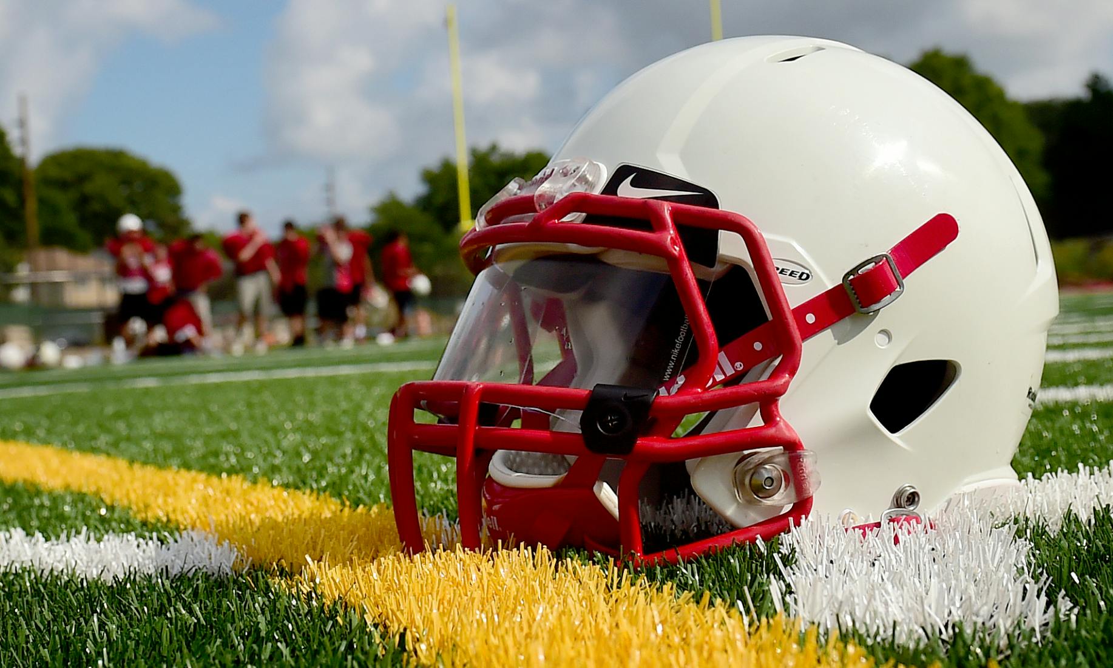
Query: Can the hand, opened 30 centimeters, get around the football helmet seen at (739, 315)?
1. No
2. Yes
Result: 2
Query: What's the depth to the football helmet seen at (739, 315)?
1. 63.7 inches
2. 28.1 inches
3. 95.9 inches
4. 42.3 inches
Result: 2
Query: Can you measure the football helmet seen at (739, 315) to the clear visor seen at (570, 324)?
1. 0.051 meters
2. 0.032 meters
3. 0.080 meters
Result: 3
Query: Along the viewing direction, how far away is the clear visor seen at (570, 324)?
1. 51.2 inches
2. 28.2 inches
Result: 2
